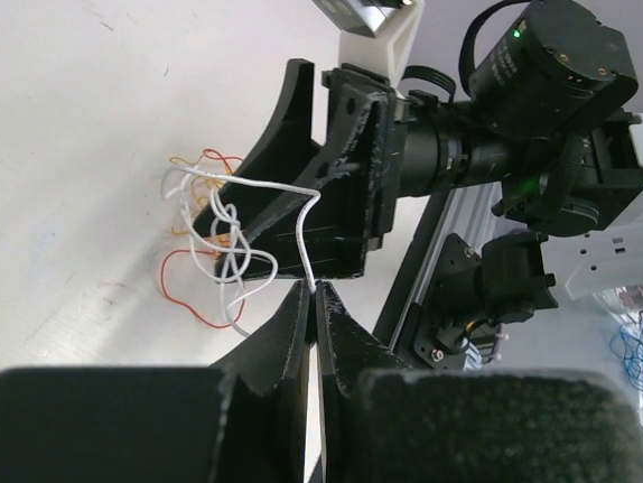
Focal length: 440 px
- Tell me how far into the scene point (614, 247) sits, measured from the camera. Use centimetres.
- 40.8 cm
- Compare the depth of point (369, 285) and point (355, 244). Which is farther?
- Point (369, 285)
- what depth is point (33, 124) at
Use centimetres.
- 35.9 cm
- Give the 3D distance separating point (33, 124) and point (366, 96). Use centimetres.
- 30.8 cm
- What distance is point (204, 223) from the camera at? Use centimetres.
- 27.0 cm
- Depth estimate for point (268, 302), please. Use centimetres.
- 42.9 cm
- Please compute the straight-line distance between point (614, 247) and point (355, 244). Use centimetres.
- 30.5 cm
